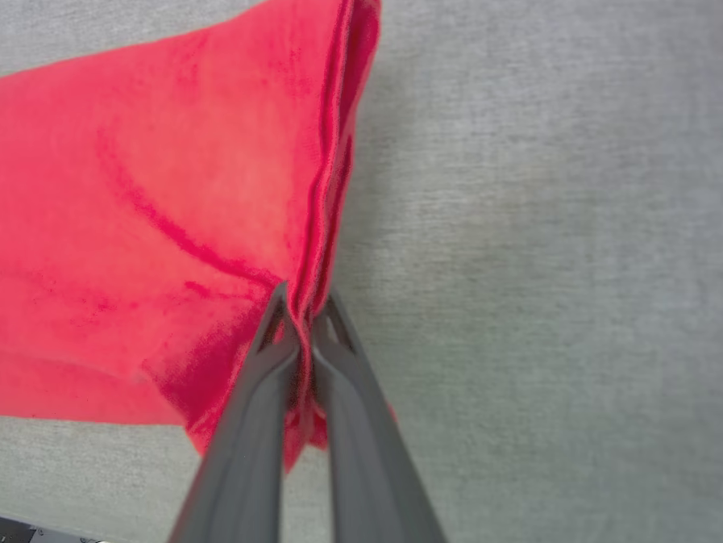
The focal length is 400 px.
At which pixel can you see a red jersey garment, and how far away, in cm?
(27,225), 13.7 cm

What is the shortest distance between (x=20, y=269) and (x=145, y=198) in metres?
0.069

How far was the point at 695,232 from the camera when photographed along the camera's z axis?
0.128 m

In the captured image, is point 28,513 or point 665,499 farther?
point 28,513

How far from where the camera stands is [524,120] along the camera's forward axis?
13.1 centimetres

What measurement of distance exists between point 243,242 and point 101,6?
122mm

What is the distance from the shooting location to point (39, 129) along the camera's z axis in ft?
0.428

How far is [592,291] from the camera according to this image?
13.1 cm

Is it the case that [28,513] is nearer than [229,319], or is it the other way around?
[229,319]

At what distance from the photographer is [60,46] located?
14.5cm

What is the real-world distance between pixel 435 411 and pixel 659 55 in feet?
0.429

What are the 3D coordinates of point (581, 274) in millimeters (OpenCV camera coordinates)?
(67, 1, 131)

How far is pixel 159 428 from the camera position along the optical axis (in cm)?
14.5

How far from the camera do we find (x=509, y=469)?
0.445 ft

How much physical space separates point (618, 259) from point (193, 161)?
5.44 inches

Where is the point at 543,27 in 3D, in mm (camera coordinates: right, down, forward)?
(57, -78, 132)

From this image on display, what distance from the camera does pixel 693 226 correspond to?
5.06 inches
